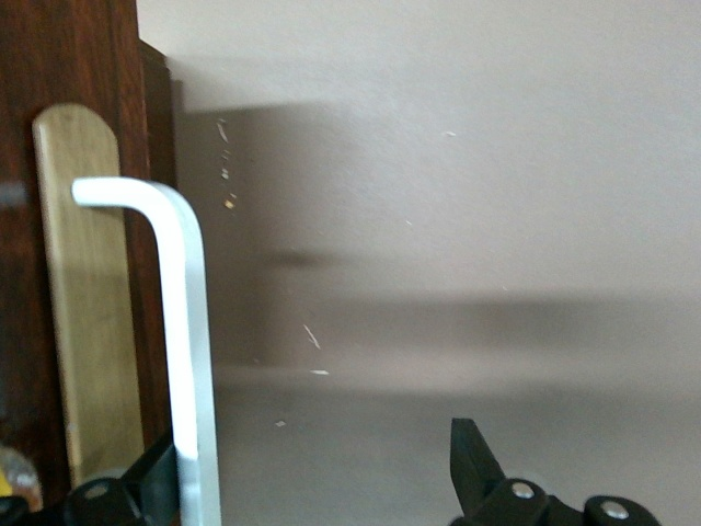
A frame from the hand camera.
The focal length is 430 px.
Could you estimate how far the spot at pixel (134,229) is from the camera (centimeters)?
15.0 cm

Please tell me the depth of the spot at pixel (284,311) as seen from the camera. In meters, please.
0.275 m

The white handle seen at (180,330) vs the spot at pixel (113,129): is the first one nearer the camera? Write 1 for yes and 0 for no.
1

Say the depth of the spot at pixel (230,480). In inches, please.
11.8 in

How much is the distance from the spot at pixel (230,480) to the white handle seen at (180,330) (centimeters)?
22.8 cm

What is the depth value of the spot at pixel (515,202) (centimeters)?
24.3 cm

